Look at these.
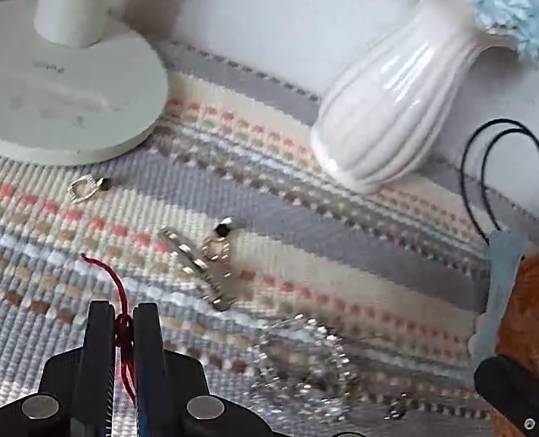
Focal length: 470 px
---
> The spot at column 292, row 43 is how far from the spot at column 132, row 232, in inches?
9.0
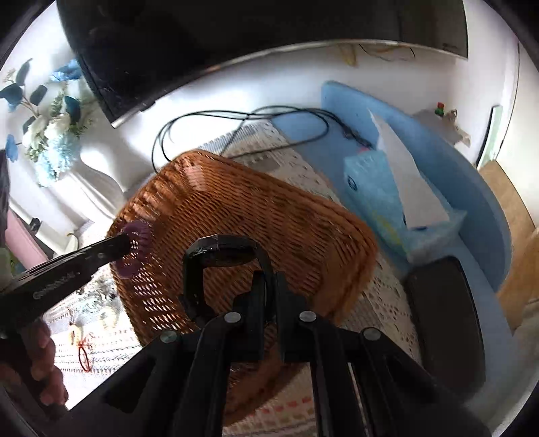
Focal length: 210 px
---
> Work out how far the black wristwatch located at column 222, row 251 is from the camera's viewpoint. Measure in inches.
4.8
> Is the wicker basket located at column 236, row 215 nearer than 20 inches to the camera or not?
yep
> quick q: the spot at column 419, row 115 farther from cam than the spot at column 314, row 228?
yep
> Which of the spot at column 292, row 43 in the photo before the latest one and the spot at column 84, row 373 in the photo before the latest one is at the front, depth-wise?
spot at column 84, row 373 in the photo before the latest one
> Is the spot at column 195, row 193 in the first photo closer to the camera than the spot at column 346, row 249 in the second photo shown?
nope
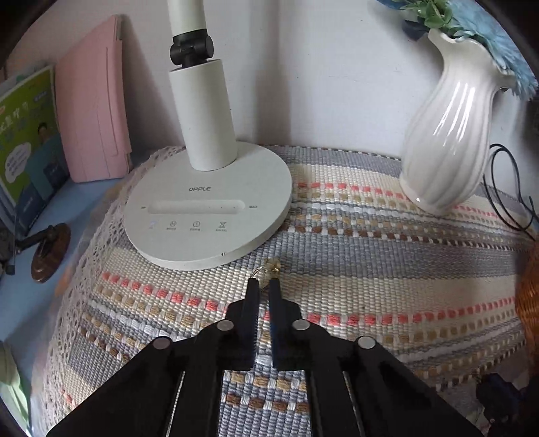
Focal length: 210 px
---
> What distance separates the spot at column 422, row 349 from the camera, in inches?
3.6
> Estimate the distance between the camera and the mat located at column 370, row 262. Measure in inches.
5.4
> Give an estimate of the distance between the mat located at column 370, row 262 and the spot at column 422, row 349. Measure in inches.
3.0
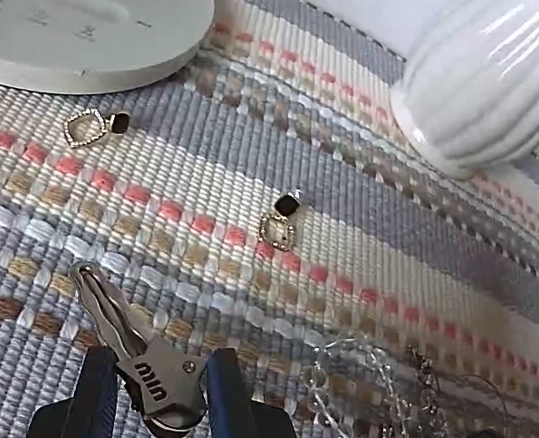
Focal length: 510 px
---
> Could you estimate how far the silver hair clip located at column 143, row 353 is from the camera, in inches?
5.0
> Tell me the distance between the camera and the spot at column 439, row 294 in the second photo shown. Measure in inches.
5.6
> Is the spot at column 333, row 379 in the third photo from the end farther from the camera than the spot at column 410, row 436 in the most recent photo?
nope
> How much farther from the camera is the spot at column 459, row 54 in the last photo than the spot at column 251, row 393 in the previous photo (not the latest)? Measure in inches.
6.1
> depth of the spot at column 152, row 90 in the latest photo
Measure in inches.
8.1
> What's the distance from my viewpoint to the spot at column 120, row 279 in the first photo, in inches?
8.7
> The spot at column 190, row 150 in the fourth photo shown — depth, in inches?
7.9
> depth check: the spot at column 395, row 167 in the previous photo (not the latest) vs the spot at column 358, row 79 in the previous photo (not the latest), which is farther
spot at column 395, row 167 in the previous photo (not the latest)
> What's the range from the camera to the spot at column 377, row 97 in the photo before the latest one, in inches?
6.9
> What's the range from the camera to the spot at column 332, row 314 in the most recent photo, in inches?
7.7
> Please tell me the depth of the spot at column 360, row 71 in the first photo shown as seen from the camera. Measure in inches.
12.0
